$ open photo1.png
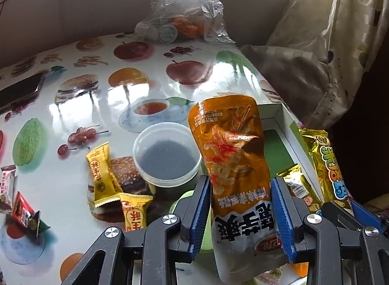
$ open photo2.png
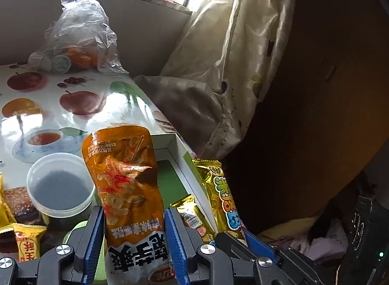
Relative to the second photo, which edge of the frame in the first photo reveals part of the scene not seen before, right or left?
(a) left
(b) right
a

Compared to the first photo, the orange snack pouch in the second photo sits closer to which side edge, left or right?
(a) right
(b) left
b

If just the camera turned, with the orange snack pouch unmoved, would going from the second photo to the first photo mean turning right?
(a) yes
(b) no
b

